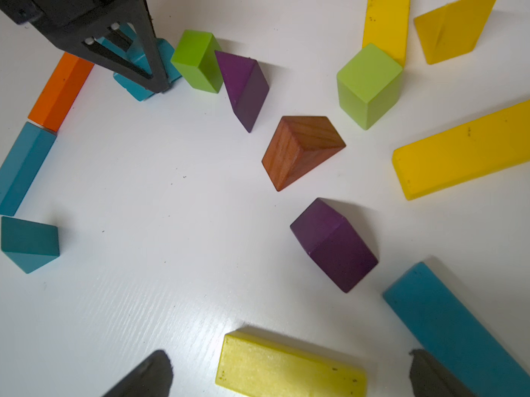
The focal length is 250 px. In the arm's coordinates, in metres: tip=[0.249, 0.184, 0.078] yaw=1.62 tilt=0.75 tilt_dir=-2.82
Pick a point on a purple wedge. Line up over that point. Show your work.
Purple wedge: at (334, 243)
Going straight down, the gripper lands at: (314, 336)
Gap right in the image ≈ 0.017 m
Gap up in the image ≈ 0.051 m
Image right, in the arm's axes = (cos(yaw), sin(yaw)) = (cos(1.62), sin(1.62)) = (-0.049, 0.999)
Image up, in the arm's axes = (-sin(yaw), cos(yaw)) = (-0.999, -0.049)
Move = gap right · image right + gap up · image up = 0.017 · (-0.049, 0.999) + 0.051 · (-0.999, -0.049) = (-0.052, 0.014) m
Target = tip + move = (0.249, 0.184) + (-0.052, 0.014) = (0.197, 0.198) m
Length of the move = √((-0.052)² + 0.014²) = 0.054 m
Lined up to begin with (within 0.02 m)? 0.054 ≥ 0.02, so no
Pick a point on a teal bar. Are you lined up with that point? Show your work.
Teal bar: at (473, 352)
Going straight down, the gripper lands at: (314, 336)
Gap right in the image ≈ 0.084 m
Gap up in the image ≈ -0.002 m
Image right, in the arm's axes = (cos(yaw), sin(yaw)) = (cos(1.62), sin(1.62)) = (-0.049, 0.999)
Image up, in the arm's axes = (-sin(yaw), cos(yaw)) = (-0.999, -0.049)
Move = gap right · image right + gap up · image up = 0.084 · (-0.049, 0.999) + (-0.002) · (-0.999, -0.049) = (-0.002, 0.084) m
Target = tip + move = (0.249, 0.184) + (-0.002, 0.084) = (0.247, 0.268) m
Length of the move = √((-0.002)² + 0.084²) = 0.084 m
Lined up (within 0.02 m)? 0.084 ≥ 0.02, so no
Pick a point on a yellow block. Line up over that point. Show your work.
Yellow block: at (292, 383)
Going straight down, the gripper lands at: (314, 336)
Gap right in the image ≈ -0.012 m
Gap up in the image ≈ -0.022 m
Image right, in the arm's axes = (cos(yaw), sin(yaw)) = (cos(1.62), sin(1.62)) = (-0.049, 0.999)
Image up, in the arm's axes = (-sin(yaw), cos(yaw)) = (-0.999, -0.049)
Move = gap right · image right + gap up · image up = -0.012 · (-0.049, 0.999) + (-0.022) · (-0.999, -0.049) = (0.023, -0.011) m
Target = tip + move = (0.249, 0.184) + (0.023, -0.011) = (0.272, 0.173) m
Length of the move = √(0.023² + (-0.011)²) = 0.025 m
Lined up to begin with (within 0.02 m)? 0.025 ≥ 0.02, so no
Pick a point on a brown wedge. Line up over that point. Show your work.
Brown wedge: at (299, 151)
Going straight down, the gripper lands at: (314, 336)
Gap right in the image ≈ -0.003 m
Gap up in the image ≈ 0.107 m
Image right, in the arm's axes = (cos(yaw), sin(yaw)) = (cos(1.62), sin(1.62)) = (-0.049, 0.999)
Image up, in the arm's axes = (-sin(yaw), cos(yaw)) = (-0.999, -0.049)
Move = gap right · image right + gap up · image up = -0.003 · (-0.049, 0.999) + 0.107 · (-0.999, -0.049) = (-0.107, -0.008) m
Target = tip + move = (0.249, 0.184) + (-0.107, -0.008) = (0.142, 0.176) m
Length of the move = √((-0.107)² + (-0.008)²) = 0.107 m
Lined up to begin with (within 0.02 m)? 0.107 ≥ 0.02, so no
